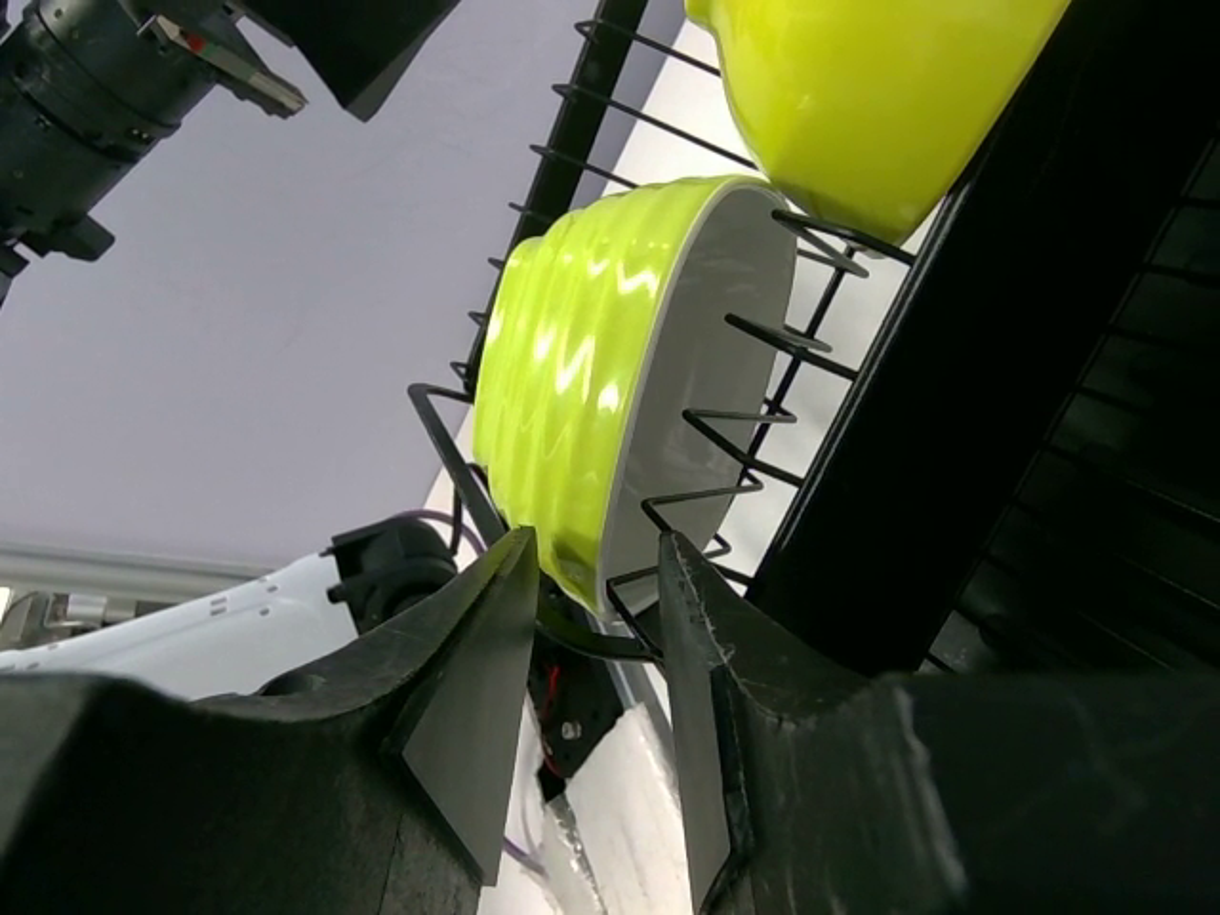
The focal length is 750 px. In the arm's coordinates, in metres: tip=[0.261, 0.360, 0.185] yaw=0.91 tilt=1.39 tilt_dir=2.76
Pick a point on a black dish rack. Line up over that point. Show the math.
Black dish rack: pixel (1074, 528)
Where the gripper would land: (598, 546)
Error right in the image: about 0.018 m
Error up in the image: about 0.022 m
Image right, in the arm's axes = (cos(yaw), sin(yaw)) = (cos(0.91), sin(0.91)) = (0.614, 0.790)
Image up, in the arm's axes = (-sin(yaw), cos(yaw)) = (-0.790, 0.614)
Move = error right * image right + error up * image up = 0.018 * (0.614, 0.790) + 0.022 * (-0.790, 0.614) = (-0.006, 0.028) m
New position = tip + move = (0.261, 0.360) + (-0.006, 0.028) = (0.255, 0.388) m
Length of the move = sqrt((-0.006)^2 + 0.028^2) = 0.029 m
Lined up already (within 0.02 m)? 0.029 >= 0.02, so no
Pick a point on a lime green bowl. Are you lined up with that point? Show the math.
Lime green bowl: pixel (612, 338)
Where the gripper would land: (598, 546)
Error right in the image: about 0.022 m
Error up in the image: about 0.032 m
Image right, in the arm's axes = (cos(yaw), sin(yaw)) = (cos(0.91), sin(0.91)) = (0.614, 0.790)
Image up, in the arm's axes = (-sin(yaw), cos(yaw)) = (-0.790, 0.614)
Move = error right * image right + error up * image up = 0.022 * (0.614, 0.790) + 0.032 * (-0.790, 0.614) = (-0.012, 0.037) m
New position = tip + move = (0.261, 0.360) + (-0.012, 0.037) = (0.249, 0.397) m
Length of the move = sqrt((-0.012)^2 + 0.037^2) = 0.039 m
Lined up (within 0.02 m)? 0.039 >= 0.02, so no
